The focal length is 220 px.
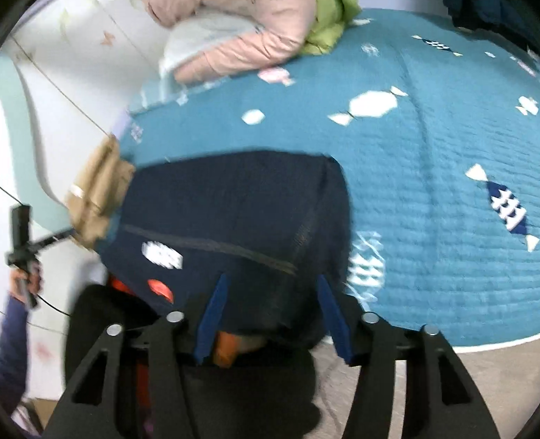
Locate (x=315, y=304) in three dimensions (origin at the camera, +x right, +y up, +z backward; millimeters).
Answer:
(44, -83, -196)

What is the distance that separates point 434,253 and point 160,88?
89.9 centimetres

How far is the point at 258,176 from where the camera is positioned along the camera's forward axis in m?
0.27

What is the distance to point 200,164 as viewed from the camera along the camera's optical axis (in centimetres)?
31.4

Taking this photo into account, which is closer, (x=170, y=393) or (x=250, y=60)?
(x=170, y=393)

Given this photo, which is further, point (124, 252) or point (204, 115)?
point (204, 115)

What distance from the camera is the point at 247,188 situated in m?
0.26

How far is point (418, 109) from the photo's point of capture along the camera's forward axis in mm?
270

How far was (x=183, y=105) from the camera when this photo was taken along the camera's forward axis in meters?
0.58

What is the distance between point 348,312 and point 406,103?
380 mm

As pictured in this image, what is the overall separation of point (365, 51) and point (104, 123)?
0.92 m

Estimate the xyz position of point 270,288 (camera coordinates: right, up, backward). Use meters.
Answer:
(0.000, -0.068, -0.205)

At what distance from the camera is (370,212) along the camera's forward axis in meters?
0.24

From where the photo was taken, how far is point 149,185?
0.35 m

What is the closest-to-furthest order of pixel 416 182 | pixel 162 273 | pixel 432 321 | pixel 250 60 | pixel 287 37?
pixel 432 321 < pixel 416 182 < pixel 162 273 < pixel 287 37 < pixel 250 60

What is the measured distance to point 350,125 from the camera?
306 mm

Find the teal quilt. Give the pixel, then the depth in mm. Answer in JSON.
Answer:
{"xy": [427, 169], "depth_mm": 229}

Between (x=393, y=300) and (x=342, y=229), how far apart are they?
0.321 ft
